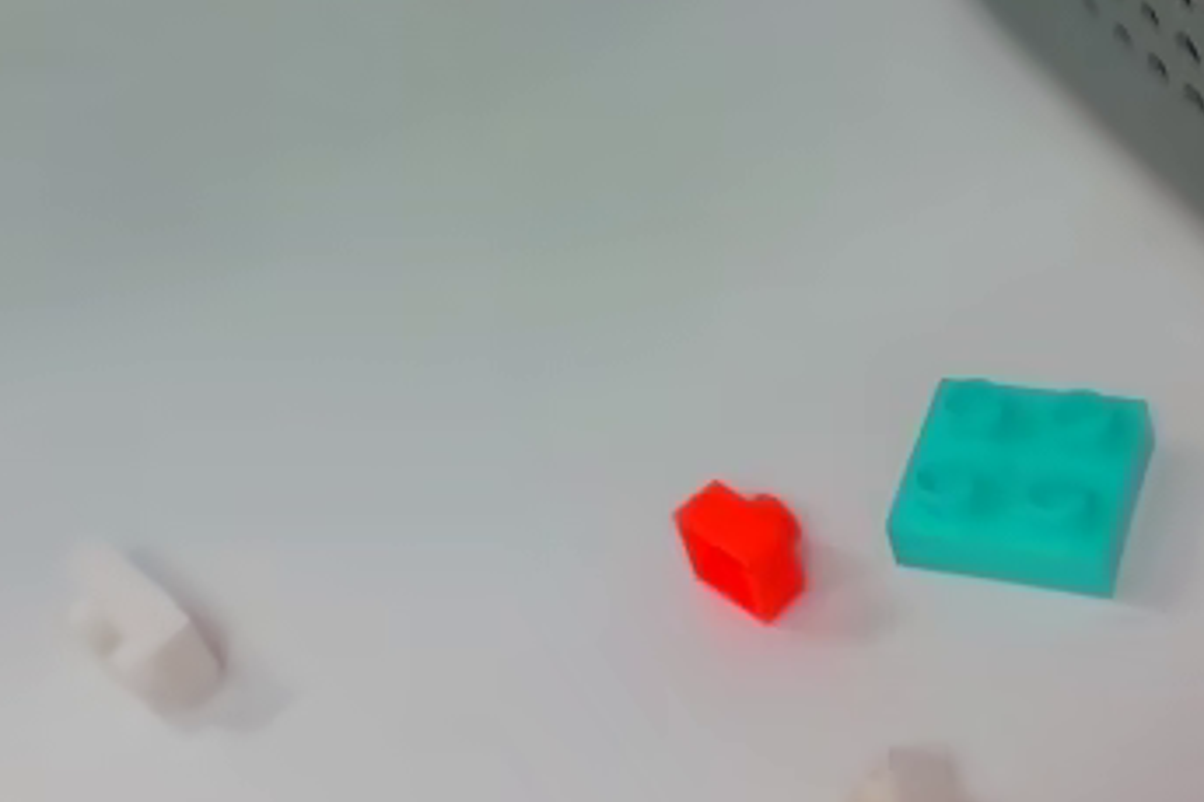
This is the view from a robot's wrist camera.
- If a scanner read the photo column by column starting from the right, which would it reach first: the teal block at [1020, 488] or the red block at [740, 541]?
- The teal block
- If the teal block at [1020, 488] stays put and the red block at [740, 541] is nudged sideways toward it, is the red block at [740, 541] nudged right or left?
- Right
